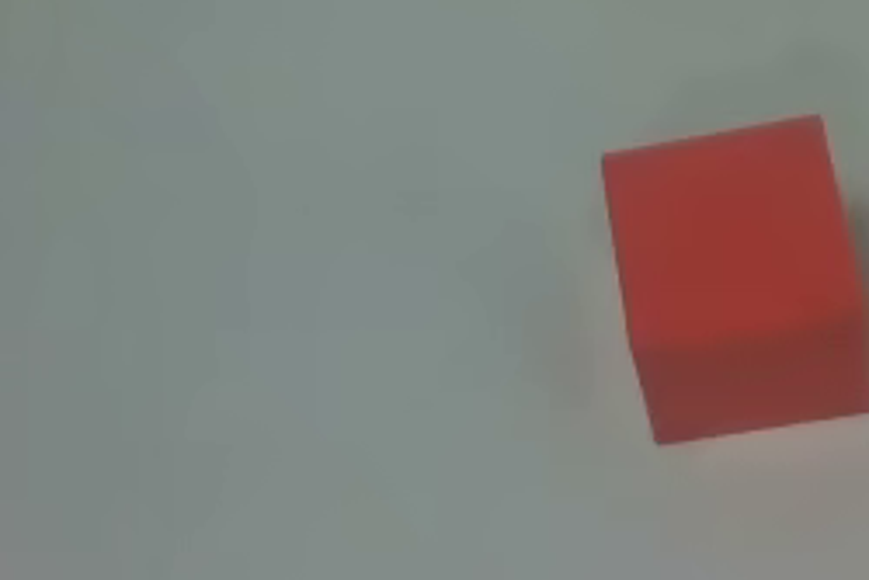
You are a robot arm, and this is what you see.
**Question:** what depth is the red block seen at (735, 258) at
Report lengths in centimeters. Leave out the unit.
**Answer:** 36.7

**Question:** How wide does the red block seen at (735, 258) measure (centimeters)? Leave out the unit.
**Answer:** 3.9

